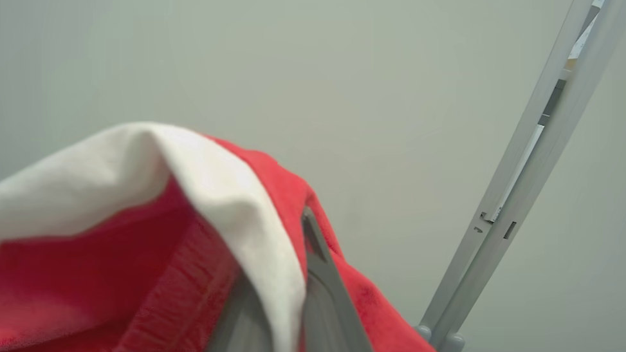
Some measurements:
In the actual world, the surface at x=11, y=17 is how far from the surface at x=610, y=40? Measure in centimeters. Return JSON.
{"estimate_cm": 98.4}
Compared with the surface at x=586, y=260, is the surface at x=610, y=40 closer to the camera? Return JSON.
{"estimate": true}
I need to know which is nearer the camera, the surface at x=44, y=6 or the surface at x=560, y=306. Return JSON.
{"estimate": "surface at x=44, y=6"}
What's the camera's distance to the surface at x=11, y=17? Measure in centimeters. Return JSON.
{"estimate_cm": 49.4}
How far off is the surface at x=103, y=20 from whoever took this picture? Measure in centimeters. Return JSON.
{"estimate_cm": 49.8}
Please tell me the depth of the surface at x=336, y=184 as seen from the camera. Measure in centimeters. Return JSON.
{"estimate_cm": 58.7}
